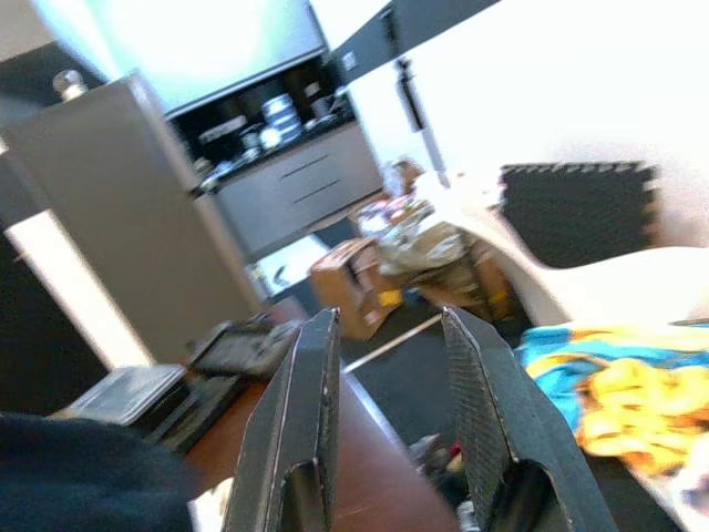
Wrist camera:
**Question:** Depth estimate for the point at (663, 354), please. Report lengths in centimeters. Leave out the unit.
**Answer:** 45.3

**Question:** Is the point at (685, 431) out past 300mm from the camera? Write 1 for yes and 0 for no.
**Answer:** 1

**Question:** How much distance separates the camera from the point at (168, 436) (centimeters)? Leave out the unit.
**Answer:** 54.4

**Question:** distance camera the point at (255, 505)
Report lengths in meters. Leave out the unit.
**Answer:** 0.061

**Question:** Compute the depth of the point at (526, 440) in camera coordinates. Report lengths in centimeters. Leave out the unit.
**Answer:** 6.6

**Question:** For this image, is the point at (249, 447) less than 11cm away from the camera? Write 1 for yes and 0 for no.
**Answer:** 1

